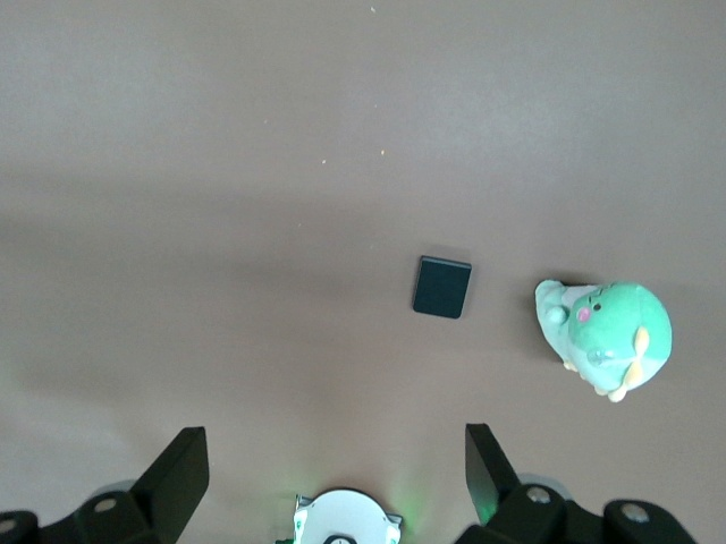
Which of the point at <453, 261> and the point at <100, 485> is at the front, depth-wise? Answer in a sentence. The point at <453, 261> is closer.
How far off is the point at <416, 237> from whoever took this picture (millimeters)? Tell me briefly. Looks like 633 mm.
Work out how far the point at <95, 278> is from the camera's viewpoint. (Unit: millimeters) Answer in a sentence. The camera is 706 mm from the point at <95, 278>.
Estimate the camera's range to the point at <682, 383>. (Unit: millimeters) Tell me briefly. Looks like 647 mm.
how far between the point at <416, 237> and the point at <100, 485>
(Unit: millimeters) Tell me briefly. Close to 759 mm.
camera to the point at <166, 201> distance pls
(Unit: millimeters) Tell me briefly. Maybe 657 mm.
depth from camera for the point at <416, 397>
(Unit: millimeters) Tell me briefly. 700 mm from the camera.
